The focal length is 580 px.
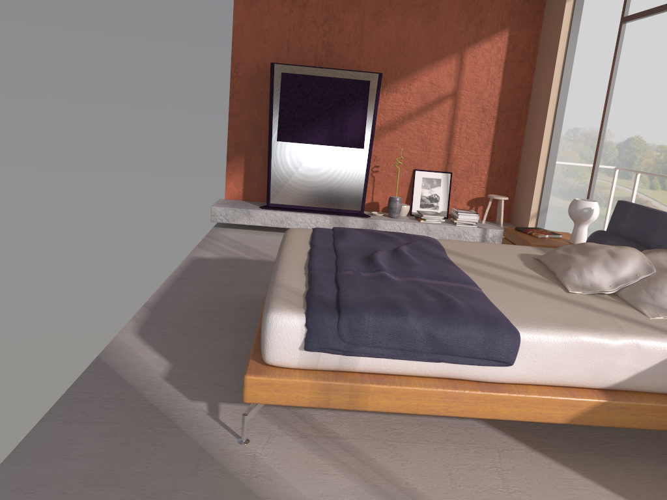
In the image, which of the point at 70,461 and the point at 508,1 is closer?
the point at 70,461

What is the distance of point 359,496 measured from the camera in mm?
2139

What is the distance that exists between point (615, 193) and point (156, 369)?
2183 centimetres

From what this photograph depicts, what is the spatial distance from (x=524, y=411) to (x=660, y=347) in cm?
64

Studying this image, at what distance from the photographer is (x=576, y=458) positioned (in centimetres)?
253

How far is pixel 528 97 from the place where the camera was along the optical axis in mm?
6751

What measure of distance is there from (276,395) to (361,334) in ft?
1.41

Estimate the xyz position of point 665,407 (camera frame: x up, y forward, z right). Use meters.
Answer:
(-0.67, 2.43, 1.40)

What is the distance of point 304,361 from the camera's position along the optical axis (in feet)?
7.88

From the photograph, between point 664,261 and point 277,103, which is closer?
point 664,261

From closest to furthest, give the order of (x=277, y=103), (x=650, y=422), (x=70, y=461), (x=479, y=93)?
(x=70, y=461), (x=650, y=422), (x=277, y=103), (x=479, y=93)

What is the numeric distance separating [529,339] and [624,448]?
769 millimetres

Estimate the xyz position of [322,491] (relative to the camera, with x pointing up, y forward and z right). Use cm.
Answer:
(-90, 215, -4)

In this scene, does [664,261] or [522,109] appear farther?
[522,109]

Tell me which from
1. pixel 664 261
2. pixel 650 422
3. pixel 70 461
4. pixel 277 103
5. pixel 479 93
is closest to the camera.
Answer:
pixel 70 461

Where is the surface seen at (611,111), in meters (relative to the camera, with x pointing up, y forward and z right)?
(5.09, 21.14, 10.19)

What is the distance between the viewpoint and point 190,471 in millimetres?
2194

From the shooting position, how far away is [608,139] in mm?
21346

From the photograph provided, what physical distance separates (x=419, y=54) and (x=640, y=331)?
4.86 m

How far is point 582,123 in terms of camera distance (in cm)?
2180

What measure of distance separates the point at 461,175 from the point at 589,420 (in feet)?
15.8

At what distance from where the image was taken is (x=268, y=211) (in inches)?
251

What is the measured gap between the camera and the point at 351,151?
21.0 feet
